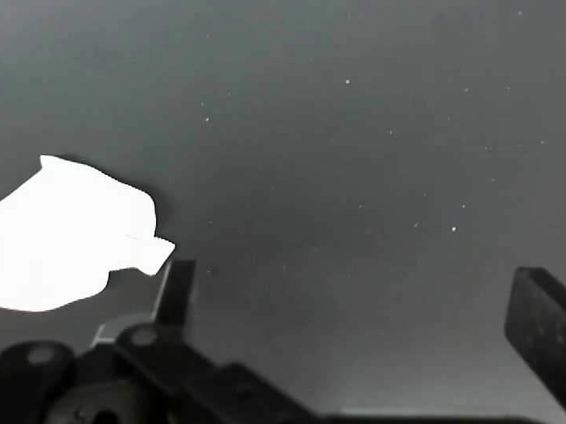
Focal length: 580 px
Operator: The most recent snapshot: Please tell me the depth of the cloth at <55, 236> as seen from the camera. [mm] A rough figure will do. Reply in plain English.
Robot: 482 mm, roughly.
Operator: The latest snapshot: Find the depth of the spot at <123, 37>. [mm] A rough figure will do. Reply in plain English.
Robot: Around 457 mm.
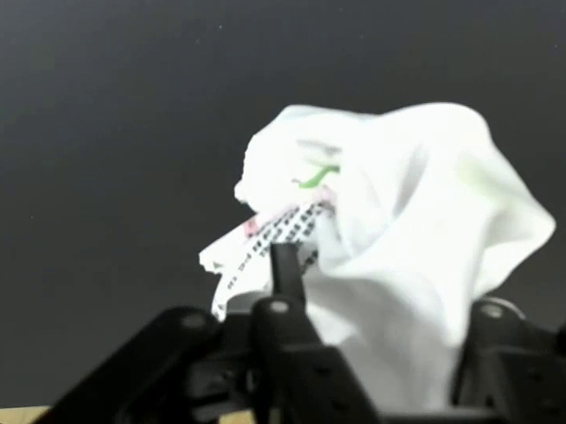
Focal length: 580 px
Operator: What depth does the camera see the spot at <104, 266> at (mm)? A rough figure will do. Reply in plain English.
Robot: Estimated at 482 mm.
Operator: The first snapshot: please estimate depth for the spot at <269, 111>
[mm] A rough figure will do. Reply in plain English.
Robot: 492 mm, roughly.
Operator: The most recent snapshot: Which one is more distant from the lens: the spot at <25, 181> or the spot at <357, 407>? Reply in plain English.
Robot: The spot at <25, 181>, I'd say.
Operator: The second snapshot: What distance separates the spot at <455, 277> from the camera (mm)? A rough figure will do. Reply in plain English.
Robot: Its depth is about 142 mm.
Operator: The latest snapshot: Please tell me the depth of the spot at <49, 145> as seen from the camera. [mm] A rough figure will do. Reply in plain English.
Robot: The depth is 444 mm.
